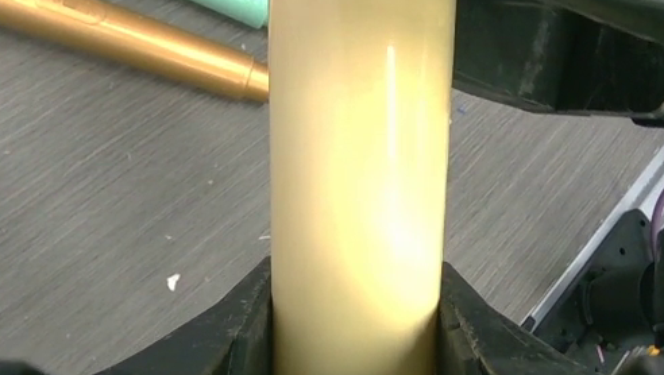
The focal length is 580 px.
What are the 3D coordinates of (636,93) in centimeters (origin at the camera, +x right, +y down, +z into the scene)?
(7.1, -2.2, 13.3)

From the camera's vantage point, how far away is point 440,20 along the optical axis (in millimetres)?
98

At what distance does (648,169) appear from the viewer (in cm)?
53.4

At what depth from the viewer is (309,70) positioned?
0.313ft

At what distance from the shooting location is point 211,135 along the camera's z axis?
0.39 m

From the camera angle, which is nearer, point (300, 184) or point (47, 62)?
point (300, 184)

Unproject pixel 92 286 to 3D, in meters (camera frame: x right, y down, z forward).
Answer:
(-0.136, 0.057, 0.338)

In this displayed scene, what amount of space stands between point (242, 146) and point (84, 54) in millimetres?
112

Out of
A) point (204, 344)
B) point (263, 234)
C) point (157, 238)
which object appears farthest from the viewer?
point (263, 234)

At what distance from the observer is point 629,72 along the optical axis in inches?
5.30

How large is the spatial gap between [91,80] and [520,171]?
1.074 ft

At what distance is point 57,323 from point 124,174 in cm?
9.3

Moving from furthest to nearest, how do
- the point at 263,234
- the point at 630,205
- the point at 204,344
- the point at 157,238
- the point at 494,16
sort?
the point at 630,205 > the point at 263,234 > the point at 157,238 > the point at 494,16 > the point at 204,344

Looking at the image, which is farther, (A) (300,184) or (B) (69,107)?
(B) (69,107)

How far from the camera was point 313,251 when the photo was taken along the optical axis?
10.0cm

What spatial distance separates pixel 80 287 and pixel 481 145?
1.013ft

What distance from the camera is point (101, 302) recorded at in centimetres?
33.8

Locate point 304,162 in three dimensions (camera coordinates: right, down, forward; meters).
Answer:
(-0.004, -0.004, 0.098)

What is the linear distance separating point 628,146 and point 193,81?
0.40 metres

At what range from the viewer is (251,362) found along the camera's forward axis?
96 millimetres

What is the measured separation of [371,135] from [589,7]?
1.58 inches

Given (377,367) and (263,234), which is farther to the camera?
(263,234)

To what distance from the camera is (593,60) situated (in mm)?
146
